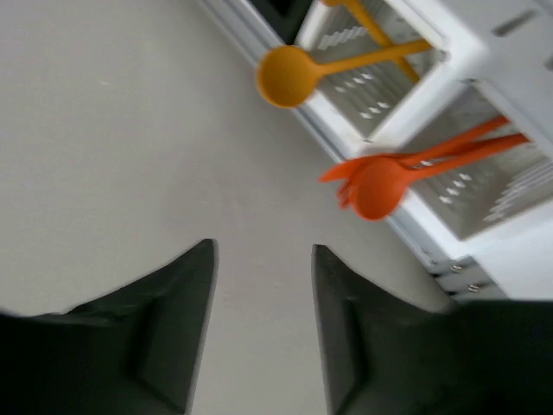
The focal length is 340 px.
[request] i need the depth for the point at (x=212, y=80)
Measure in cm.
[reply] Roughly 46.8cm.
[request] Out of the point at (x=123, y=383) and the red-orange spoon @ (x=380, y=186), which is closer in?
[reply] That would be the point at (x=123, y=383).
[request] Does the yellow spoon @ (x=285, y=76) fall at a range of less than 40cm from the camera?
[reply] Yes.
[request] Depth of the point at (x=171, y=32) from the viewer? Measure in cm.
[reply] 48.0cm or so.
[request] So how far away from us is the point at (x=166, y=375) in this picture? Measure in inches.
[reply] 3.3in.
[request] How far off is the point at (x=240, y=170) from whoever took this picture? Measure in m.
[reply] Roughly 0.425m from the viewpoint.
